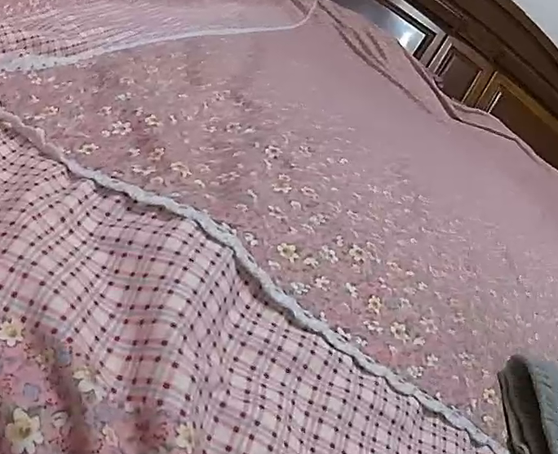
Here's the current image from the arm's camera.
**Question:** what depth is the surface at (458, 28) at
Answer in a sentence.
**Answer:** Relative to the camera, the surface at (458, 28) sits at a depth of 218.9cm.

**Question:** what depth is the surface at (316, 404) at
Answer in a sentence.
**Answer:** Relative to the camera, the surface at (316, 404) sits at a depth of 22.0cm.

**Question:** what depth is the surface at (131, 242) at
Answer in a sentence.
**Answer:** Relative to the camera, the surface at (131, 242) sits at a depth of 23.0cm.

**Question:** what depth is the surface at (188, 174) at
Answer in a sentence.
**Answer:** Relative to the camera, the surface at (188, 174) sits at a depth of 31.0cm.

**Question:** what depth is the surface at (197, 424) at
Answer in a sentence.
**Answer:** Relative to the camera, the surface at (197, 424) sits at a depth of 17.5cm.

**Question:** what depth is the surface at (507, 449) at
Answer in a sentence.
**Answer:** Relative to the camera, the surface at (507, 449) sits at a depth of 27.3cm.

